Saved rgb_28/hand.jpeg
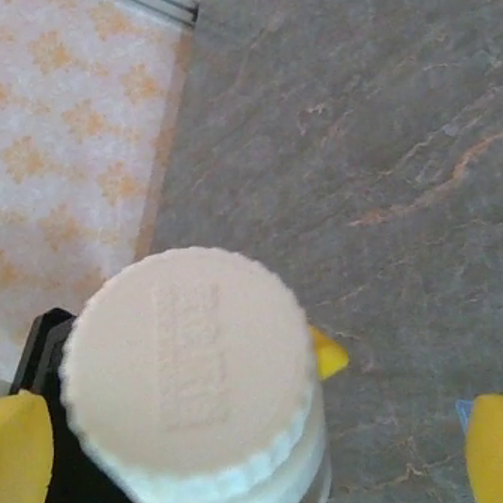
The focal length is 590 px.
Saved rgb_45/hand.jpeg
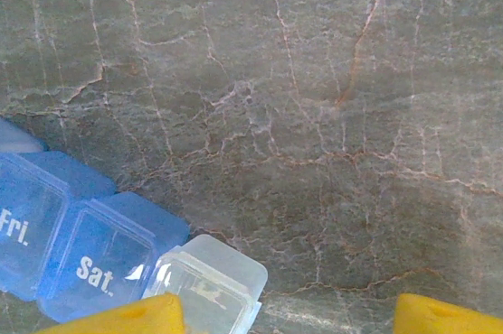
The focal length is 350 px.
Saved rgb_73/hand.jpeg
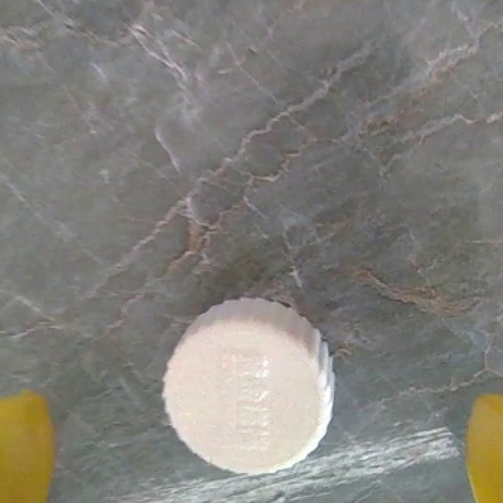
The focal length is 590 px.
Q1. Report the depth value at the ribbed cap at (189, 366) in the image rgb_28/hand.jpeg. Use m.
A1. 0.094 meters.

